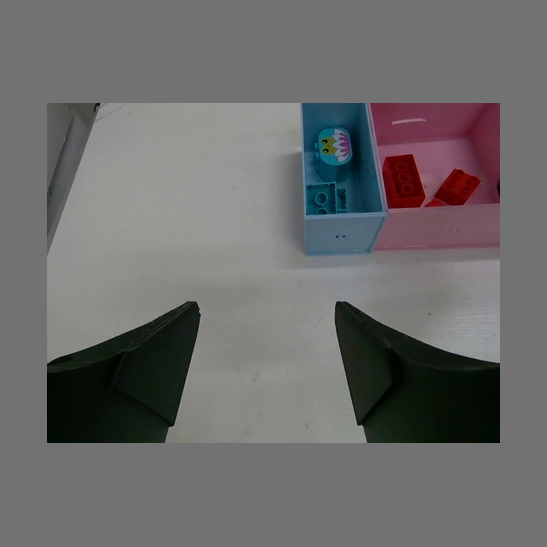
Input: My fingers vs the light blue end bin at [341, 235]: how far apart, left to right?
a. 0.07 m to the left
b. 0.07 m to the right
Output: b
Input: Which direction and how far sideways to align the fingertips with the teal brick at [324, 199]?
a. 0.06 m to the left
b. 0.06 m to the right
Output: b
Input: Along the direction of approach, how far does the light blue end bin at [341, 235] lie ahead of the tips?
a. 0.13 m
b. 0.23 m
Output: a
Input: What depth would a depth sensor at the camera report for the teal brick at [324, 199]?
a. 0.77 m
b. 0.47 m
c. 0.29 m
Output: c
